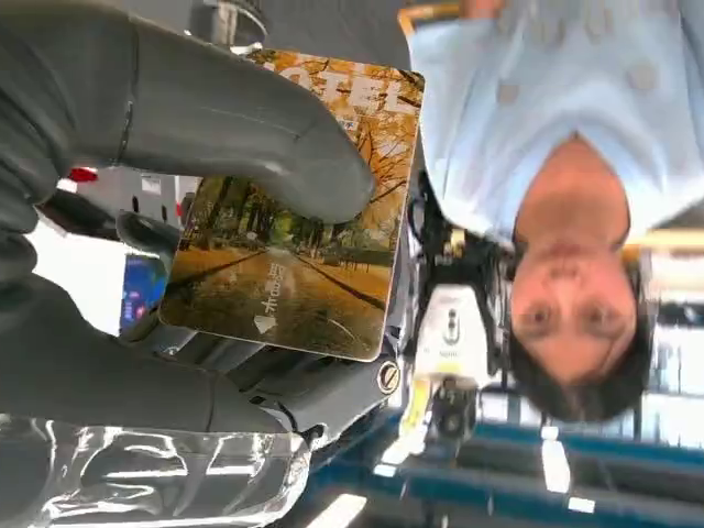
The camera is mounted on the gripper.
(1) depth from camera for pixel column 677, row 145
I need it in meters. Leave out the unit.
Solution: 0.609
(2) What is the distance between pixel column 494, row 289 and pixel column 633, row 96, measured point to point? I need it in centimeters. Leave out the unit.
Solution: 129.2
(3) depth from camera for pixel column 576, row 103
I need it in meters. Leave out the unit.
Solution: 0.623
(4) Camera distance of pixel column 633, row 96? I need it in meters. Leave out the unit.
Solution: 0.605
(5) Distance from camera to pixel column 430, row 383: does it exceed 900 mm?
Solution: yes
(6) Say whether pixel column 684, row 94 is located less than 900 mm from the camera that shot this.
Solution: yes
